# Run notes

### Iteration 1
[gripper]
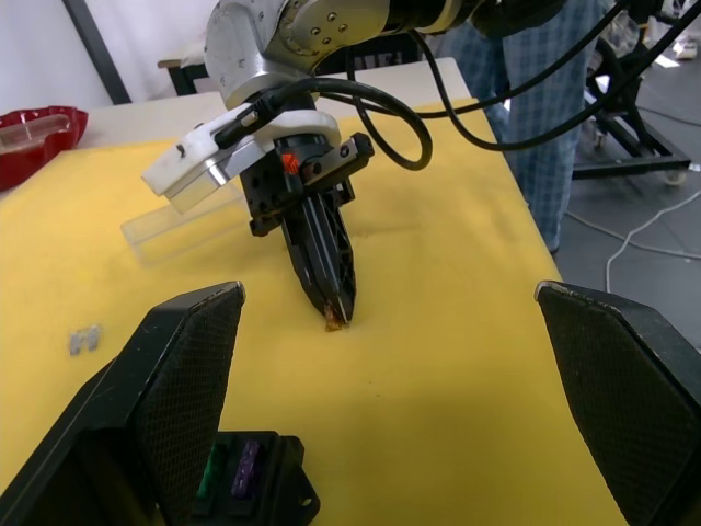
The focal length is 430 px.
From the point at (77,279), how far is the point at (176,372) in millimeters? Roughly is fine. 304mm.
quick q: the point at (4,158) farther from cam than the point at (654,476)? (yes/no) Yes.
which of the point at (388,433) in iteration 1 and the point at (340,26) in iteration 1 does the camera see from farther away The point at (340,26) in iteration 1.
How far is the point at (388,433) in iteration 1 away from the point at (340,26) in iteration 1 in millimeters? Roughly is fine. 215mm.

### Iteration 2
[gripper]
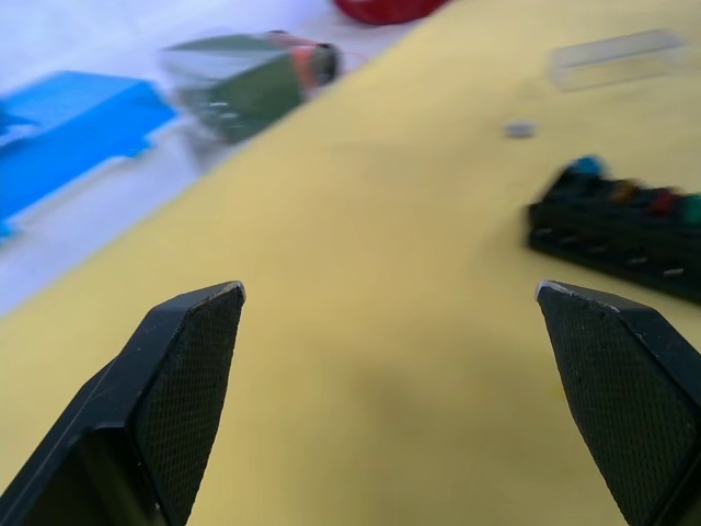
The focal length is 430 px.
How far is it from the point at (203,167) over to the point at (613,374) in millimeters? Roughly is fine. 420mm.
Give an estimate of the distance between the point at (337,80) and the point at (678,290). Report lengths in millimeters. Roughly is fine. 404mm.

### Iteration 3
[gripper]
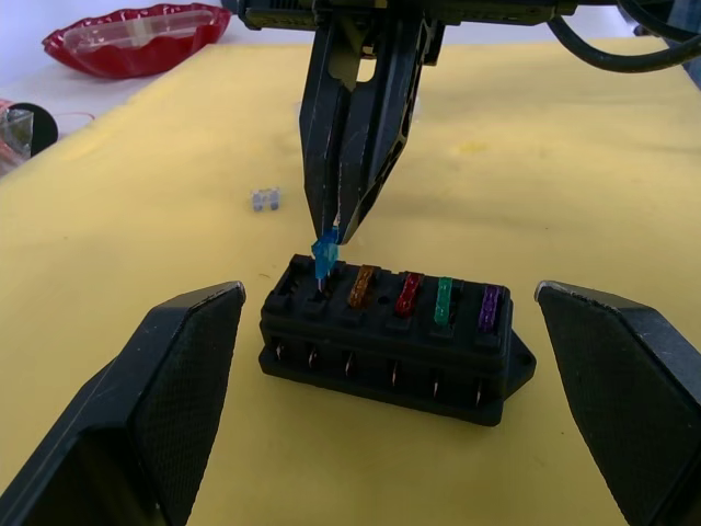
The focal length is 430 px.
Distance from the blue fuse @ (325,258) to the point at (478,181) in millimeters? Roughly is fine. 141mm.
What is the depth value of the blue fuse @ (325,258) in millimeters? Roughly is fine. 166mm.
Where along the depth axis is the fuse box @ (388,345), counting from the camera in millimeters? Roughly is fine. 146mm.
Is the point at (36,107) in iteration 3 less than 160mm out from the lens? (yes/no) No.
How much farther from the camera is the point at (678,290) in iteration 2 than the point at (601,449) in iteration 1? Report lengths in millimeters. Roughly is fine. 112mm.
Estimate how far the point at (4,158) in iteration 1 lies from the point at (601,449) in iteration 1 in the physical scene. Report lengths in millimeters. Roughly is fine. 627mm.
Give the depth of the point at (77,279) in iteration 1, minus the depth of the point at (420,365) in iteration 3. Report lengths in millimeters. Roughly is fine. 169mm.
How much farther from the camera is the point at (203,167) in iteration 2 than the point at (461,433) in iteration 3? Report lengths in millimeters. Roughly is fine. 280mm.
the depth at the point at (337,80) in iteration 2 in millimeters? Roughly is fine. 489mm.
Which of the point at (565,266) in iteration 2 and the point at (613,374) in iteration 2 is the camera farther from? The point at (565,266) in iteration 2.
